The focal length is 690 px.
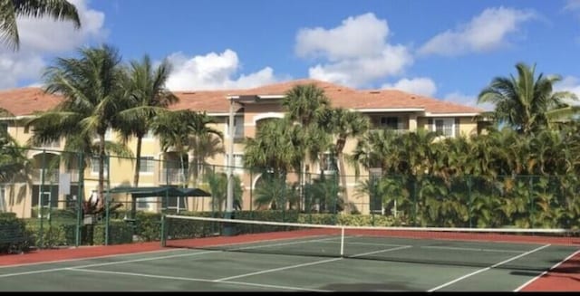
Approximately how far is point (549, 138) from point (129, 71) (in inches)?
835

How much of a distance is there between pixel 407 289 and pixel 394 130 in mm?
29372

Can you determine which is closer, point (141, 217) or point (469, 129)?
point (141, 217)

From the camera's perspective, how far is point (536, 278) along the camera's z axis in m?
14.6

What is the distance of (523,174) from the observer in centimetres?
3359

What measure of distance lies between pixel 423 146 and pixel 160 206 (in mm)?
13996

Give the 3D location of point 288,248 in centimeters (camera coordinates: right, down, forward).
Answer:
(-4, 328, 2244)

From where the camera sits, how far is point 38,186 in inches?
858

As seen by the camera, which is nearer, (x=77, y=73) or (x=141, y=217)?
(x=141, y=217)

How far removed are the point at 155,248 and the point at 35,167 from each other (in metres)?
5.98

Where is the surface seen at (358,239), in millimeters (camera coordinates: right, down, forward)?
(2778, 3716, 27938)

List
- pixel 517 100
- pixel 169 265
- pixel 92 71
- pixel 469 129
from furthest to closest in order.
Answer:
pixel 469 129 > pixel 517 100 > pixel 92 71 > pixel 169 265

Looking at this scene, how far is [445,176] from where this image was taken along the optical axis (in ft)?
112

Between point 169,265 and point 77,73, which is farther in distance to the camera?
point 77,73

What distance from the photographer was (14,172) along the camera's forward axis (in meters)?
20.5

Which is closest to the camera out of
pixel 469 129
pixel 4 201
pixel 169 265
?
pixel 169 265

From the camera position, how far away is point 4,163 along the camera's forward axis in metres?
21.0

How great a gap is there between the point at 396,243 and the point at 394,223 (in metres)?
9.94

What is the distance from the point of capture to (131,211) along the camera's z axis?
24.5m

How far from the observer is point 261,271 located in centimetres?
1508

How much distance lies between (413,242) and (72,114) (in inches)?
639

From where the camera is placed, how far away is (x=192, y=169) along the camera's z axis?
128ft

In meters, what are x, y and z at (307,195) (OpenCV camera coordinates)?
(0.90, 2.46, 35.22)
